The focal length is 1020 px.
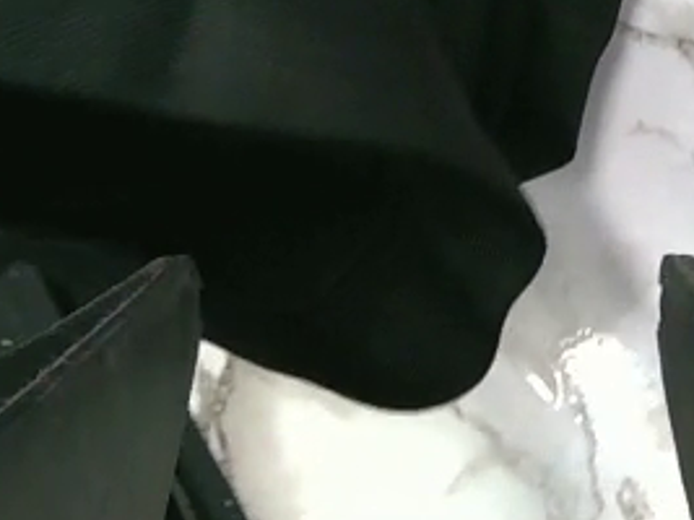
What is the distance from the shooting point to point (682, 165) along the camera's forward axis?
27.3 centimetres

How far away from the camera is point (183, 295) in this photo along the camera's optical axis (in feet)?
0.471

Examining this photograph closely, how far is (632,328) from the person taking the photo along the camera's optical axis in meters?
0.284

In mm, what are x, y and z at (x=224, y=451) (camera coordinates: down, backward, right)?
(61, -344, -38)

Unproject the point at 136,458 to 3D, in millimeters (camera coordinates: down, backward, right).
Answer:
(22, -124, -24)

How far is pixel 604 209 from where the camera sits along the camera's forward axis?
283mm

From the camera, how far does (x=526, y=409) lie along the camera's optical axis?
30.0cm

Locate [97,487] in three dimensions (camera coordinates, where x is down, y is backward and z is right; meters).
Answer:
(0.023, -0.112, -0.025)

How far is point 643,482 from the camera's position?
28.8 cm

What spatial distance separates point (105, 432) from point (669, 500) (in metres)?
0.213

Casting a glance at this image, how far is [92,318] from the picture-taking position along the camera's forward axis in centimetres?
12.3

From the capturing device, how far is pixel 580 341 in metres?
0.291

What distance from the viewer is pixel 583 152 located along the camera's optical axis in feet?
0.931
